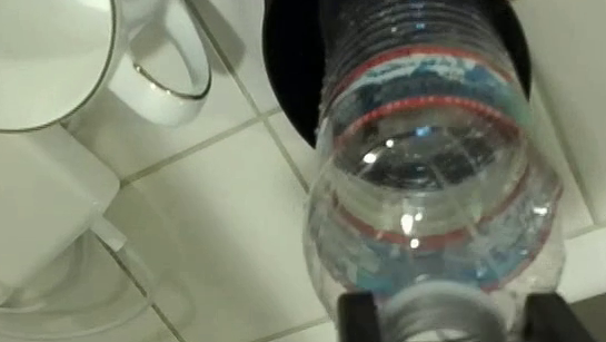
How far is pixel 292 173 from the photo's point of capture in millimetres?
368

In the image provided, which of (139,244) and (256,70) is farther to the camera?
(139,244)

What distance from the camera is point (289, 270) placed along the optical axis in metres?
0.396

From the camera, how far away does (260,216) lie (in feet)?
1.255

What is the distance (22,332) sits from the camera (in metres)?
0.438

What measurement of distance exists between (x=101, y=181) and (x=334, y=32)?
13.0cm

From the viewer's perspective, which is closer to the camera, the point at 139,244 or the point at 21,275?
the point at 21,275

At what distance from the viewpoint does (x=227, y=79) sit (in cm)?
35.0

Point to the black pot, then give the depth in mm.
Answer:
(290,41), 317 mm

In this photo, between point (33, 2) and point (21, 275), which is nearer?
point (33, 2)

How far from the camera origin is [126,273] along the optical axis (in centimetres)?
41.0

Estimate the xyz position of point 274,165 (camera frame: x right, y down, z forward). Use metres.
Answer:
(-0.013, -0.002, 0.368)

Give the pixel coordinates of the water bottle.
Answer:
(429, 143)

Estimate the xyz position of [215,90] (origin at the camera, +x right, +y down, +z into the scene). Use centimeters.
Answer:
(-3.8, -3.4, 35.4)

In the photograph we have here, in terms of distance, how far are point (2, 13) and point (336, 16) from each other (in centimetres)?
11.7

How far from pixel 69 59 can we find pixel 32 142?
6.4cm

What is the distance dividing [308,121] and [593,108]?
0.375 ft

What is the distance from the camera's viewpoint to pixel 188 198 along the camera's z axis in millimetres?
384

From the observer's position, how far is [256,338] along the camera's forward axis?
16.63 inches
